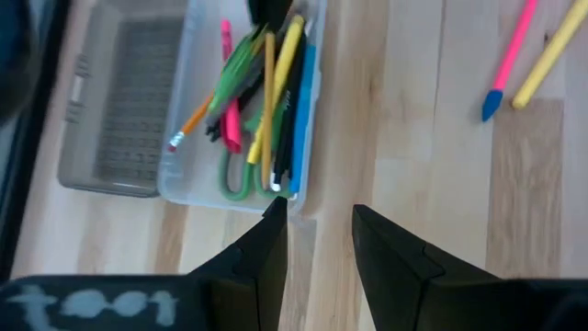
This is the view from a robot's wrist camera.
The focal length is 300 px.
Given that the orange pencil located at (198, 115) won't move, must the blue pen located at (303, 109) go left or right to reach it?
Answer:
left
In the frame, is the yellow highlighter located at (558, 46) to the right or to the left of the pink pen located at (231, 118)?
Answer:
right
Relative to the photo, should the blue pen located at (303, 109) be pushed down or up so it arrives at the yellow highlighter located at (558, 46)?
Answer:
up
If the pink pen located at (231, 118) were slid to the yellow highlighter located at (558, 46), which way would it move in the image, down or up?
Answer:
up
